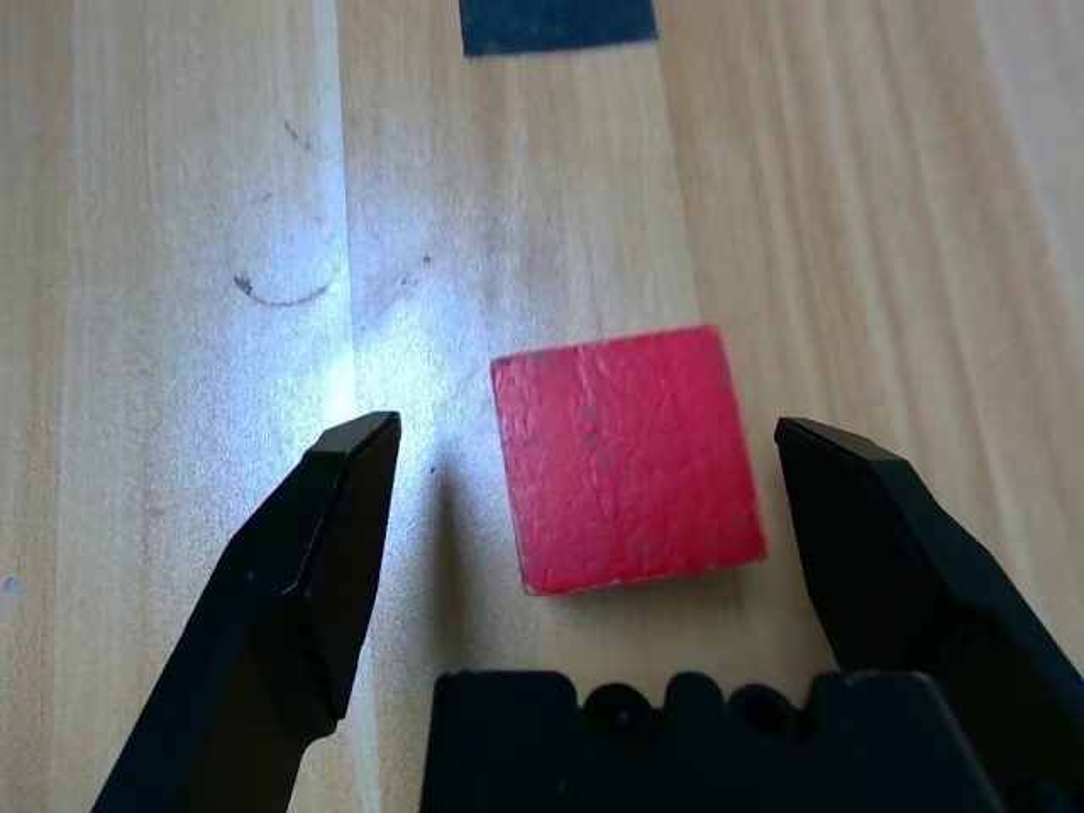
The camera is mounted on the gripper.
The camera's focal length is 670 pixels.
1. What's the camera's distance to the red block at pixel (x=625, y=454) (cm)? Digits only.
10.7
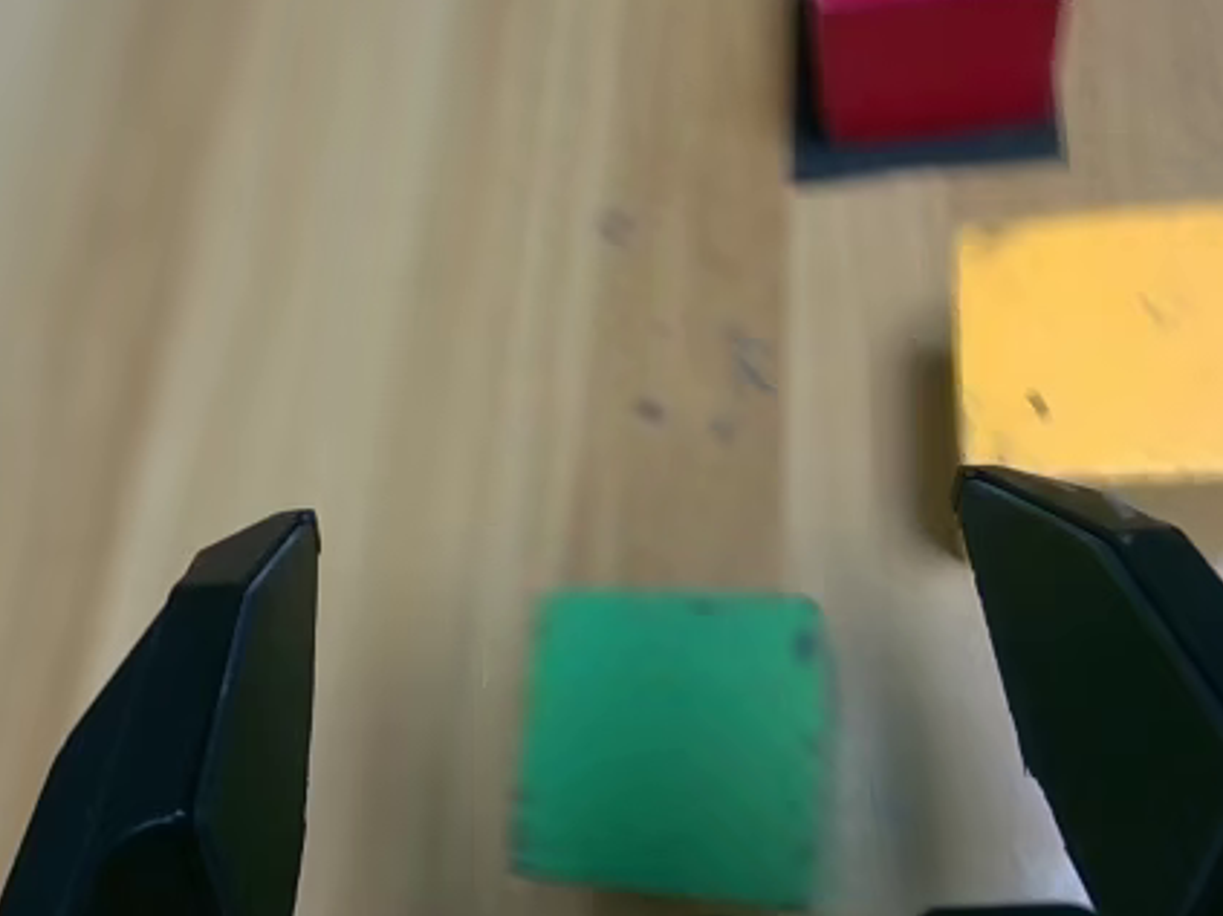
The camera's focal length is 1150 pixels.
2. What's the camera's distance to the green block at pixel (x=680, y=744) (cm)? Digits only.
15.0
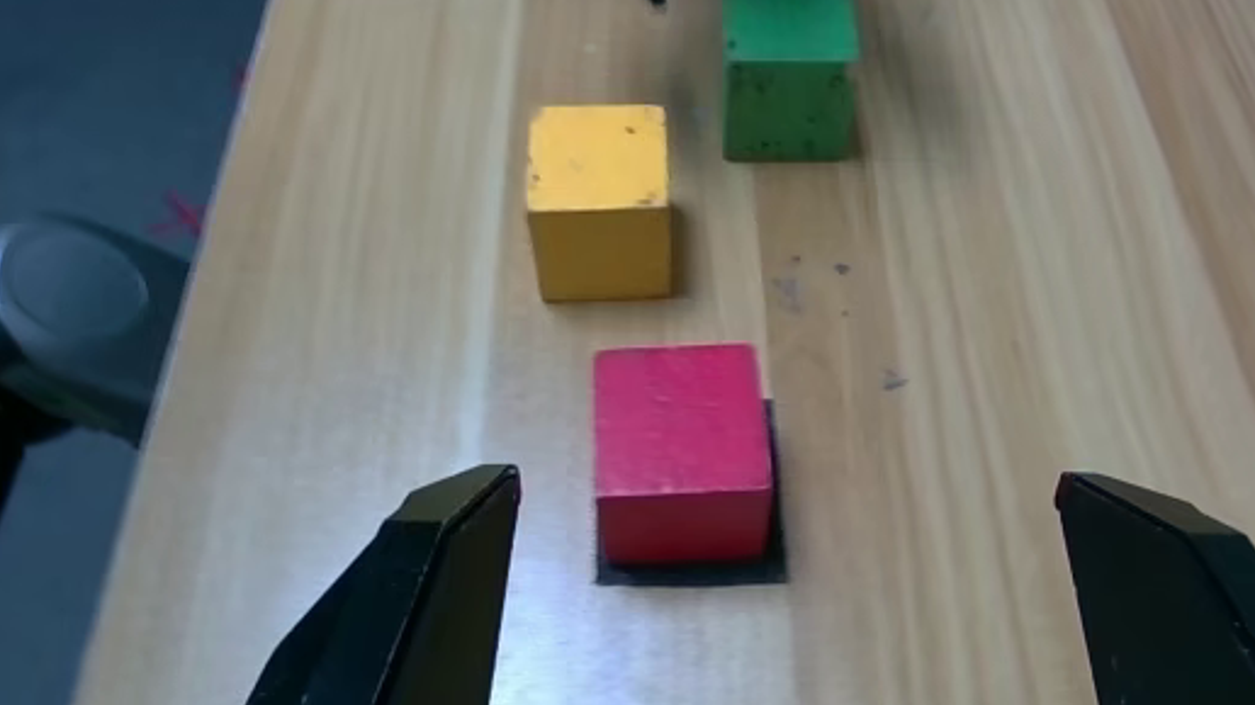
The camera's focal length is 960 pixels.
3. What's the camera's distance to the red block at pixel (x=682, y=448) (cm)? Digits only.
21.9
